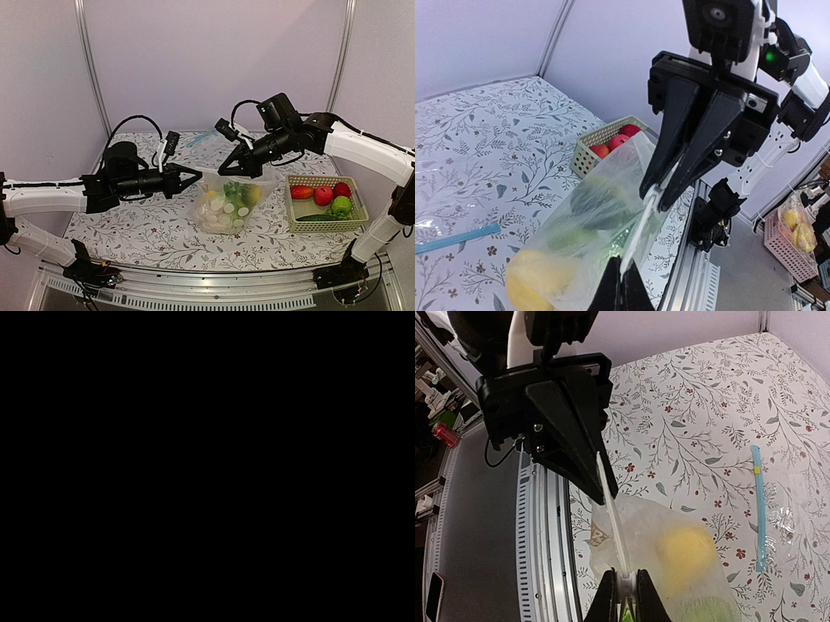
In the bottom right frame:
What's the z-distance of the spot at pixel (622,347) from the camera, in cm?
It's about 60.4 cm away.
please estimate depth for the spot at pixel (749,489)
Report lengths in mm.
The spot at pixel (749,489) sits about 342 mm away.
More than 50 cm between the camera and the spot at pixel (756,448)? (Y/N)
N.
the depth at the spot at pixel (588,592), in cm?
Somewhere near 33.1 cm.
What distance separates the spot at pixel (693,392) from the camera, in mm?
The camera is 483 mm from the spot at pixel (693,392).
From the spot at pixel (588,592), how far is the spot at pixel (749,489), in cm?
About 32.9 cm.
